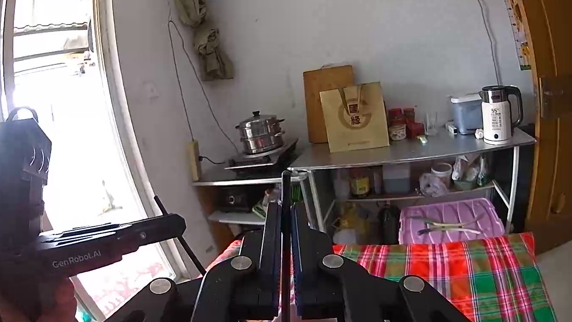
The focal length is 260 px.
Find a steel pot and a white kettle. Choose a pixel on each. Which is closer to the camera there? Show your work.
Steel pot: pixel (262, 133), depth ≈ 143.7 cm
White kettle: pixel (497, 118), depth ≈ 80.6 cm
Depths: 80.6 < 143.7
Answer: white kettle
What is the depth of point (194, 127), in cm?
157.2
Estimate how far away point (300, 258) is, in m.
0.08
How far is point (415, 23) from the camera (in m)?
1.22
